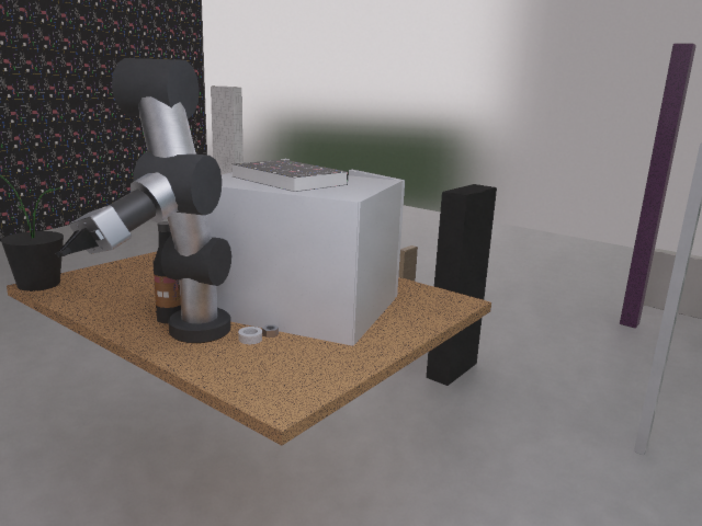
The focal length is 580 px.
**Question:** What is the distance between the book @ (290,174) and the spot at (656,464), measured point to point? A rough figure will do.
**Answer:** Looks like 181 cm.

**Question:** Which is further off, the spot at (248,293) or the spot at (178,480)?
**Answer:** The spot at (178,480) is farther.

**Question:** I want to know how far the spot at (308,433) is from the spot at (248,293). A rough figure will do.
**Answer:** About 111 cm.

